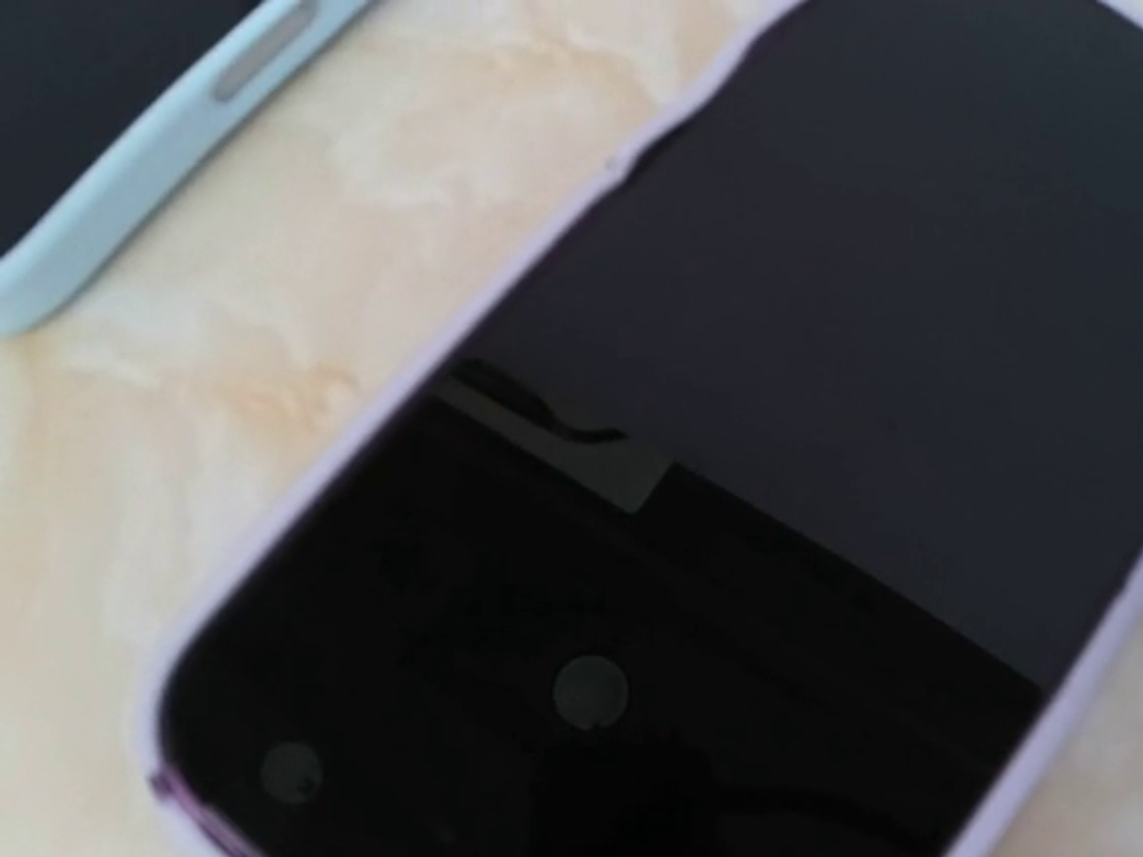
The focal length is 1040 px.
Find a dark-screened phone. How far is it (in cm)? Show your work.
Position in the image: (813, 407)
Opposite edges: (488, 304), (1059, 738)
Size in pixels = √((1059 - 488)² + (738 - 304)²) = 717 px
Real size ≈ 7.7 cm
Distance from the camera = focal length × real size / size in pixels = 1040 × 7.7 / 717 = 11.2 cm
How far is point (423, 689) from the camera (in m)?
0.10
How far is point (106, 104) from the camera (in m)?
0.11
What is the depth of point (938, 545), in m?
0.10
